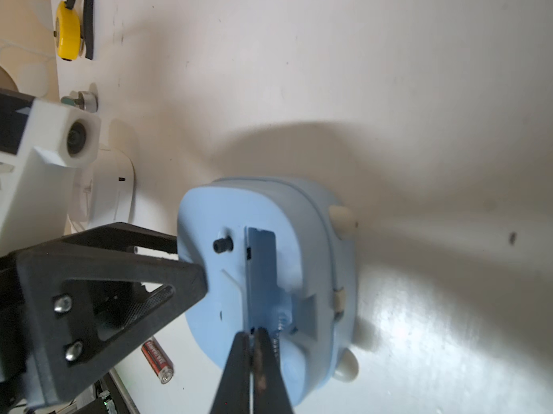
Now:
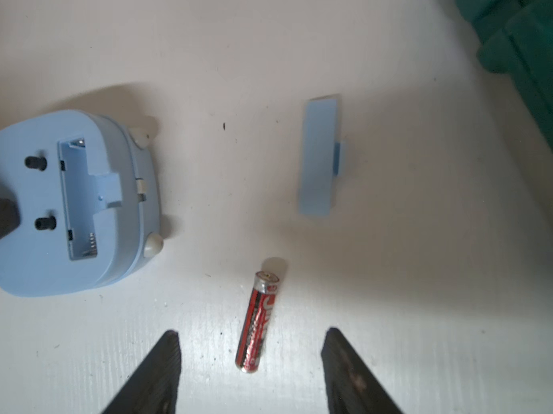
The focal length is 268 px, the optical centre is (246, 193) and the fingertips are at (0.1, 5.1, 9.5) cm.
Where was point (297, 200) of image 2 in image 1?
out of view
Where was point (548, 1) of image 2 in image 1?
out of view
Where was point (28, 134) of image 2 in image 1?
[217, 205]
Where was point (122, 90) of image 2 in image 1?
[321, 128]
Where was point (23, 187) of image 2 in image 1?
[210, 266]
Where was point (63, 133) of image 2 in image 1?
[251, 218]
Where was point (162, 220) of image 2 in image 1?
[357, 324]
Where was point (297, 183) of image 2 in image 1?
out of view
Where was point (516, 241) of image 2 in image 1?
out of view
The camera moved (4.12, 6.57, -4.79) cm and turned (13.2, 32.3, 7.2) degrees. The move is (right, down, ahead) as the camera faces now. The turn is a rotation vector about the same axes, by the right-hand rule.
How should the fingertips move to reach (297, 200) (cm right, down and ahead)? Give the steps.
In image 1: out of view, so can't triangulate
Estimated depth ≈ 14.9 cm
Right of the camera = (x - centre x) · depth / focal length = (297 - 246) · 14.9 / 268 = 2.8 cm
Down from the camera = (y - centre y) · depth / focal length = (200 - 193) · 14.9 / 268 = 0.4 cm
From the fingertips = (right, down, depth) - fingertips = (2.8, 0.4, 14.9) - (0.1, 5.1, 9.5) = (2.7, -4.7, 5.4) cm
Between the fingers? no
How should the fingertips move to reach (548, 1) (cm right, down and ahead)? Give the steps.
In image 1: out of view, so can't triangulate
Estimated depth ≈ 8.7 cm
Right of the camera ≈ 9.8 cm
Down from the camera ≈ -5.8 cm
From the fingertips = (right, down, depth) - fingertips = (9.8, -5.8, 8.7) - (0.1, 5.1, 9.5) = (9.7, -10.9, -0.8) cm
Between the fingers? no
